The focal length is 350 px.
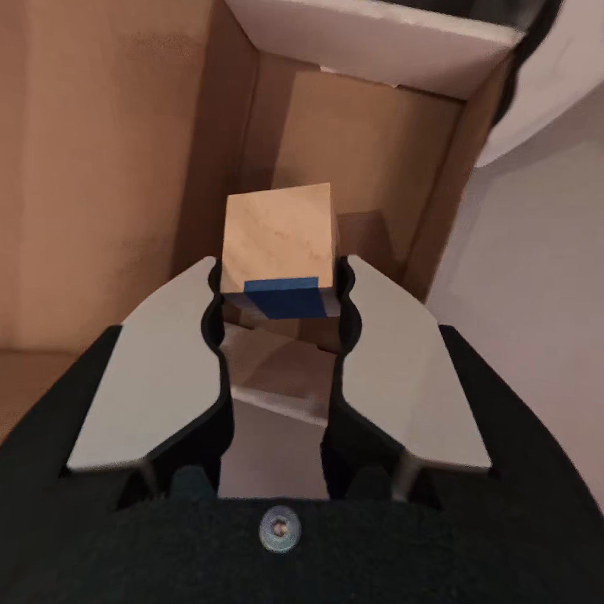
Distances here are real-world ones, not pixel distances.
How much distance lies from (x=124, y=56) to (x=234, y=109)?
54 millimetres

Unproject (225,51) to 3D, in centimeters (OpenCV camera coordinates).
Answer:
(-3.1, -10.0, 13.3)

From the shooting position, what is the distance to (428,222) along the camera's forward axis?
0.16 metres

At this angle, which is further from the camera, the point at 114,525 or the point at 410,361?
the point at 410,361

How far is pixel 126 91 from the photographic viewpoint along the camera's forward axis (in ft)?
0.38

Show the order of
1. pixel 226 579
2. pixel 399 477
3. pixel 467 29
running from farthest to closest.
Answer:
pixel 467 29 > pixel 399 477 > pixel 226 579

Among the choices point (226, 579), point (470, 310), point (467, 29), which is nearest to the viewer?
point (226, 579)

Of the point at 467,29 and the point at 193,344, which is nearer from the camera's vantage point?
the point at 193,344

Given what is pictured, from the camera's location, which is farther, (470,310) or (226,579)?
(470,310)

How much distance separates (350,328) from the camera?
0.10m

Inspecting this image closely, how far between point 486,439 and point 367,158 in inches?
5.56

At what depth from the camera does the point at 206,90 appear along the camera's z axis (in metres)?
0.13

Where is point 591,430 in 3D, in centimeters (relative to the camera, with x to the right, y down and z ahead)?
(15.0, 6.6, 19.2)

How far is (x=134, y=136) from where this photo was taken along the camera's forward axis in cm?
12.1

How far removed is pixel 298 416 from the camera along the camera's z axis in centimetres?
15.6

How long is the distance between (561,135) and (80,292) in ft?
0.70

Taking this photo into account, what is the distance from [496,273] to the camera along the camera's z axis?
0.18m

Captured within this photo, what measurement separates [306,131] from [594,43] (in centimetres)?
10.9

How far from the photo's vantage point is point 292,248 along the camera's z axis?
116 mm

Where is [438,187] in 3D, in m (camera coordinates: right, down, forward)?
(0.062, -0.052, 0.158)

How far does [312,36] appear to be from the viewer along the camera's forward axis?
0.13m

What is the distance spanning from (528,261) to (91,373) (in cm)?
18.7

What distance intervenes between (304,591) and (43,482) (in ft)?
0.15
